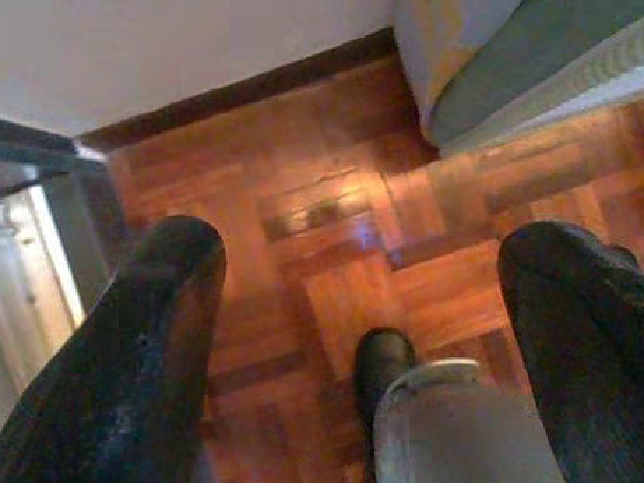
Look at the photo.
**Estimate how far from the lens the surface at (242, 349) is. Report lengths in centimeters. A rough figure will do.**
68 centimeters

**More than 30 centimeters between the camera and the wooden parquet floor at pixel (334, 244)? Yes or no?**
Yes

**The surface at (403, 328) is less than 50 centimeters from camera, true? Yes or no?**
No

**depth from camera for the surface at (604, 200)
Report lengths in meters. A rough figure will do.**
0.65 meters

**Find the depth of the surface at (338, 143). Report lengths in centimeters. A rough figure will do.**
65 centimeters

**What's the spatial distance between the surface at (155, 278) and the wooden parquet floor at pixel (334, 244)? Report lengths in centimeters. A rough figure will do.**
59 centimeters

